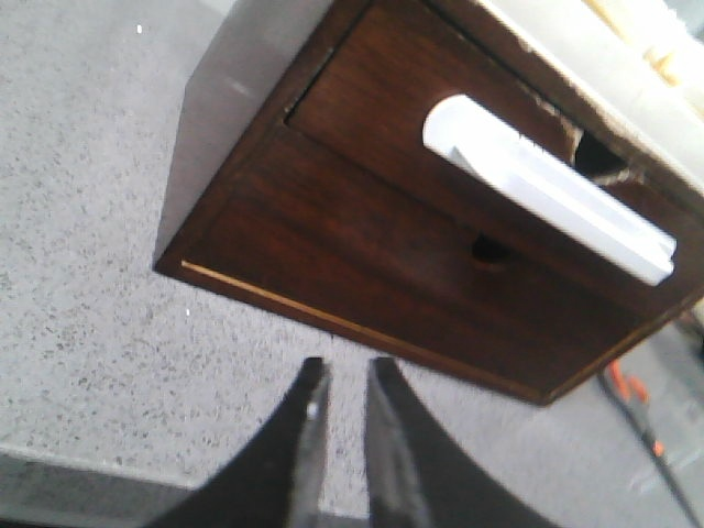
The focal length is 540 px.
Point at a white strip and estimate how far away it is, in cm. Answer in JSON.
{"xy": [550, 188], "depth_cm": 29.2}
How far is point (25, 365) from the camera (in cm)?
23.2
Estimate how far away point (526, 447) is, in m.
0.398
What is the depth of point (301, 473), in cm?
8.1
